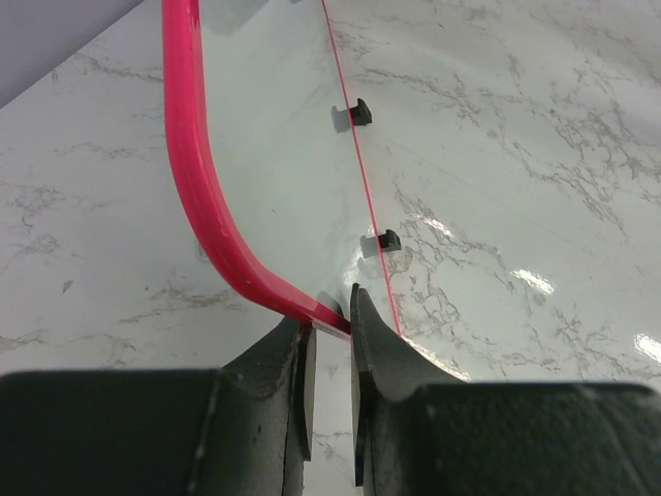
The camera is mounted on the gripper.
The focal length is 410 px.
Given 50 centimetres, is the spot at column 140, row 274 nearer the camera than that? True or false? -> True
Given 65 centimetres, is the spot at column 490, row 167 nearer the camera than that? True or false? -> True
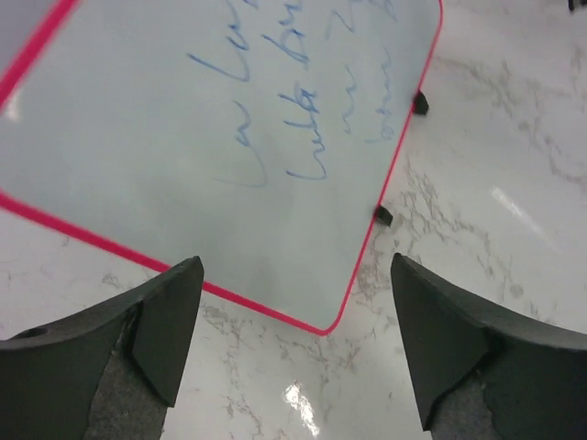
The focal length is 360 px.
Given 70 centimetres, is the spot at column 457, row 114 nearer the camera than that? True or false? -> True
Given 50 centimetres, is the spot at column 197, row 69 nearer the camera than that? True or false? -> True
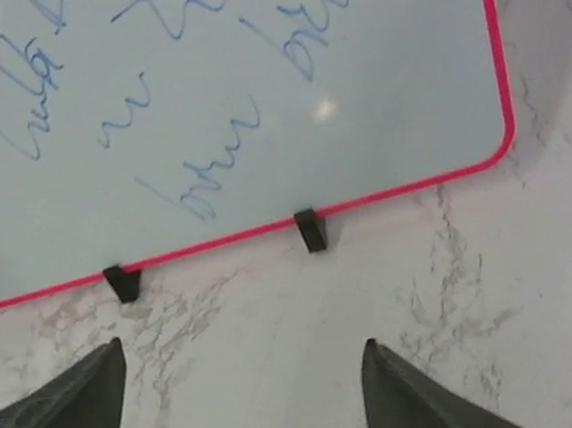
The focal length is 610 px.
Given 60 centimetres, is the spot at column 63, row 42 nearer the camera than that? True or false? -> True
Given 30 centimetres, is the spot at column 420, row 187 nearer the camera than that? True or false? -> False
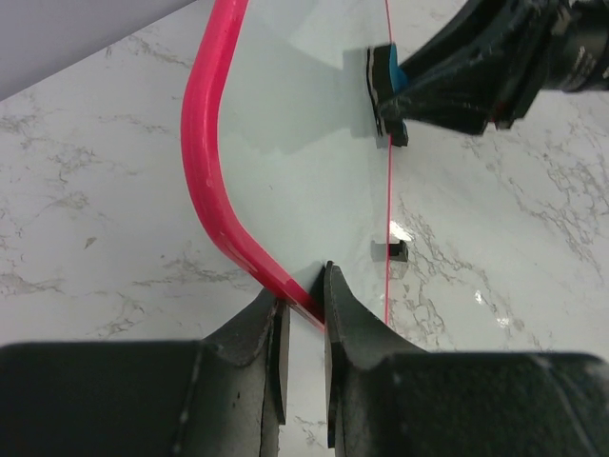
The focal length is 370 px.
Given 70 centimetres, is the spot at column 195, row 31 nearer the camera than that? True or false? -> True
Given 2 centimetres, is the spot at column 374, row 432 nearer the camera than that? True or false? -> False
